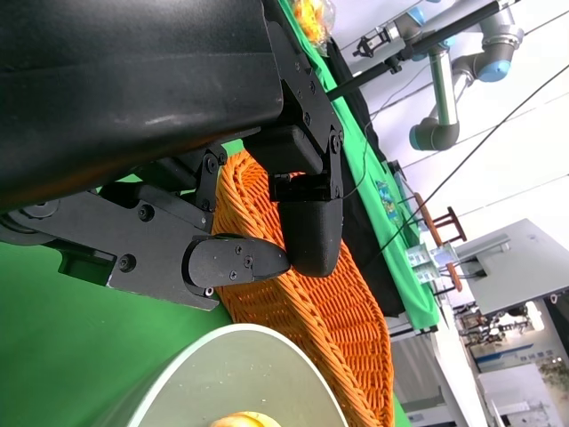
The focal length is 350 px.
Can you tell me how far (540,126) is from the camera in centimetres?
156.9

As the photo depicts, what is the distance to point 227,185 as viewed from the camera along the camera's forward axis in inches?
10.01

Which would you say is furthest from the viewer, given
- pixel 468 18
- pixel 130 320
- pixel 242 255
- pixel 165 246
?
pixel 468 18

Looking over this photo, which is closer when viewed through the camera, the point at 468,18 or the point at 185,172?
the point at 185,172

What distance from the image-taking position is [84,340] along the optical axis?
19.9 centimetres

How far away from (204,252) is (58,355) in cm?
13.4

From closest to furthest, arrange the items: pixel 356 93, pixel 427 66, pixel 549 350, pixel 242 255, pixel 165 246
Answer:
pixel 165 246 < pixel 242 255 < pixel 356 93 < pixel 427 66 < pixel 549 350

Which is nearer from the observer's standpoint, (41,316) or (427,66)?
(41,316)

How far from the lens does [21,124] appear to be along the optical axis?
5.3cm

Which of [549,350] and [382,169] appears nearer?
[382,169]

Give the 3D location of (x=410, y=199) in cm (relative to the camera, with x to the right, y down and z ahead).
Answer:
(44.7, -5.4, 130.3)

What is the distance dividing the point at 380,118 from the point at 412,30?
0.544 m

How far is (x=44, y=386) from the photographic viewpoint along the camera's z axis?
173 millimetres

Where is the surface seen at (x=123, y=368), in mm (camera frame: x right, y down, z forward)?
(-103, 95, 212)

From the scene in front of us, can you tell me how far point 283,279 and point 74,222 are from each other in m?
0.197

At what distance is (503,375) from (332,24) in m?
6.552

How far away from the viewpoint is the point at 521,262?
1199 millimetres

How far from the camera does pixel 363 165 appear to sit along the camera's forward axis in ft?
3.008

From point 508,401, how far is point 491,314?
19.970 ft

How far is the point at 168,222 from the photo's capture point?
0.339ft

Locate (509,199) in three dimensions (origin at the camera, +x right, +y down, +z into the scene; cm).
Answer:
(107.2, -7.0, 168.9)

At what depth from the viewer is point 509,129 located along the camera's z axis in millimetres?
1603

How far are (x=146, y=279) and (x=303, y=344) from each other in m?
0.212
